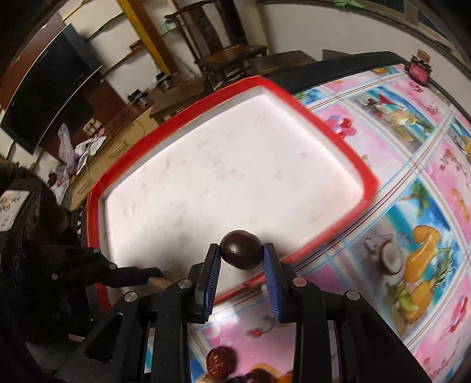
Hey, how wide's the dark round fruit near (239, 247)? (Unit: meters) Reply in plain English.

The dark round fruit near (239, 247) is approximately 0.03 m in width.

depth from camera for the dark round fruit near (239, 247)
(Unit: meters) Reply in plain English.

The scene depth at the dark round fruit near (239, 247) is 0.11 m.

